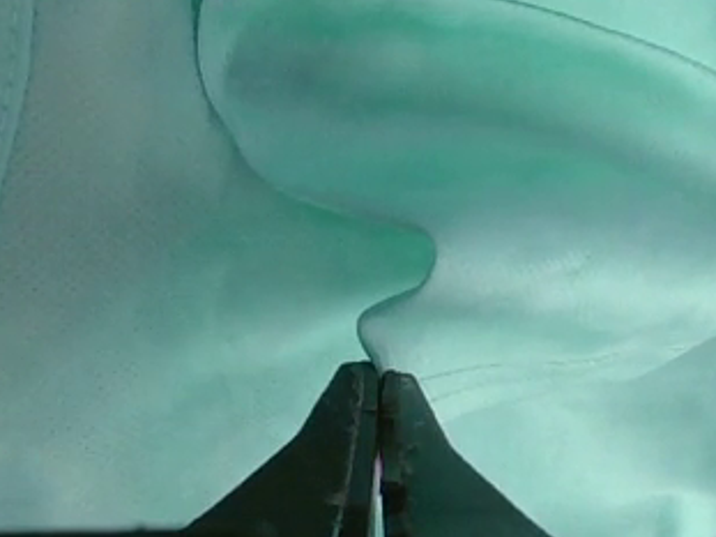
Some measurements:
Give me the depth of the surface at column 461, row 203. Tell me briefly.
About 17.4 cm.
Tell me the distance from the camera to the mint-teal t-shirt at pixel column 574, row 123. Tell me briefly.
Approximately 18.4 cm.
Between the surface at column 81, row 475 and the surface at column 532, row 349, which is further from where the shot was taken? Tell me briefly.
The farther one is the surface at column 532, row 349.
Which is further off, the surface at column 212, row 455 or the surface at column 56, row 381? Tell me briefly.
I'd go with the surface at column 212, row 455.
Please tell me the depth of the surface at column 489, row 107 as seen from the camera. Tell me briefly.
Approximately 17.4 cm.
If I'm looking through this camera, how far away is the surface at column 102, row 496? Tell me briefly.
The surface at column 102, row 496 sits about 17.7 cm away.
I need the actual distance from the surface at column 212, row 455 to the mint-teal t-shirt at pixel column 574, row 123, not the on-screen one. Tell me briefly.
Approximately 10.2 cm.
